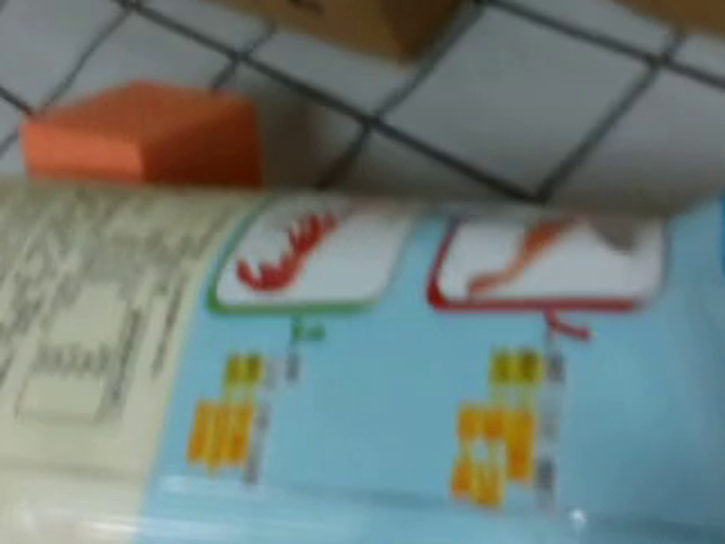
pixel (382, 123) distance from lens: 29.3 centimeters
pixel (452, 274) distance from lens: 18.8 centimeters
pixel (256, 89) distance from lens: 31.2 centimeters
